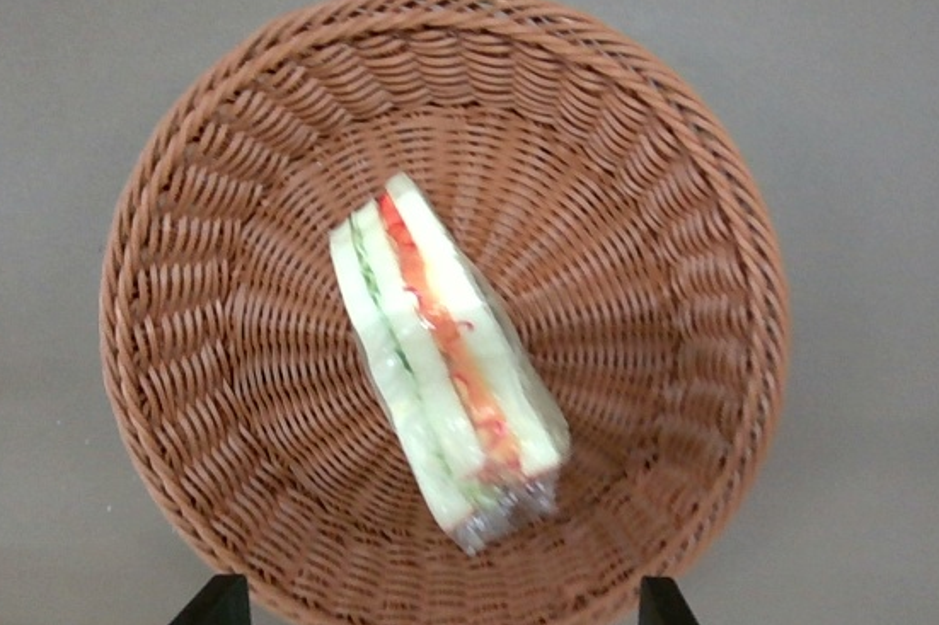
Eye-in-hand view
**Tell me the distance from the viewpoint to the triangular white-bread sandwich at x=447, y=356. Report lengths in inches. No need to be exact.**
roughly 9 in

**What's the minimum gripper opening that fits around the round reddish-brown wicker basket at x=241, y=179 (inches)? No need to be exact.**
roughly 11 in

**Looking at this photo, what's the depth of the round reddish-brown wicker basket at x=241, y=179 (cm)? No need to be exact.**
roughly 29 cm

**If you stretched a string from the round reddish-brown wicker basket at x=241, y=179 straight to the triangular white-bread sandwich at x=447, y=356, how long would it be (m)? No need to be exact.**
roughly 0.14 m

